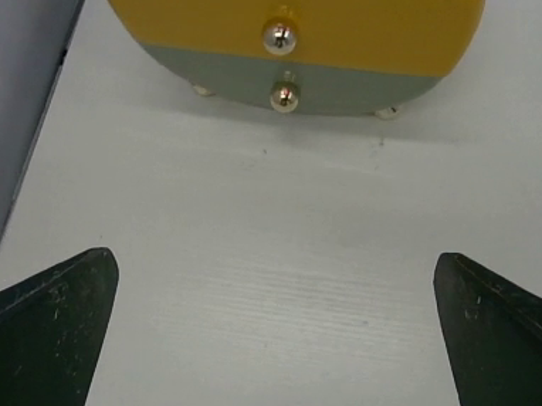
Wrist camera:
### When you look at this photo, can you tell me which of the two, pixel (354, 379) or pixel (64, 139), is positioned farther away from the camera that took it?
Pixel (64, 139).

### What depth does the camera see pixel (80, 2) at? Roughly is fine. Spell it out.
Fifty-five centimetres.

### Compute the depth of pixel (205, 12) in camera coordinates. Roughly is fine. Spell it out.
Thirty-four centimetres.

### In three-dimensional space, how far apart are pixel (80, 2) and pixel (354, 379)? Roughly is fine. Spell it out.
Forty-three centimetres.

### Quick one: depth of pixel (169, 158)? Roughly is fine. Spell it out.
Forty-seven centimetres.

